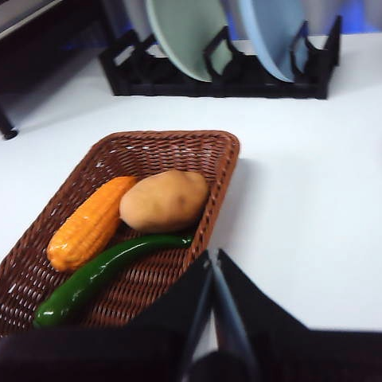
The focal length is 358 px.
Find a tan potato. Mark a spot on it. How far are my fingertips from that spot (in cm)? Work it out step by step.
Where the fingertips would meet: pixel (212, 259), depth ≈ 13.4 cm
Tan potato: pixel (163, 200), depth ≈ 34.9 cm
Ahead = object depth - fingertip depth = 34.9 - 13.4 = 21.5 cm
Right of the fingertips ≈ -4.8 cm
Down from the fingertips ≈ -1.6 cm
Total distance = sqrt(ahead^2 + right^2 + down^2) = sqrt(21.5^2 + (-4.8)^2 + (-1.6)^2) = 22.1 cm
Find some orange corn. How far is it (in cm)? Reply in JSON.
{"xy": [88, 221], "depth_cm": 36.7}
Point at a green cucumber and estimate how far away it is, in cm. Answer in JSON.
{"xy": [103, 274], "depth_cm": 34.2}
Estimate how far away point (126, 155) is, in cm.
47.2
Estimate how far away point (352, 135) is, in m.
0.48
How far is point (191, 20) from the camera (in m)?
0.61
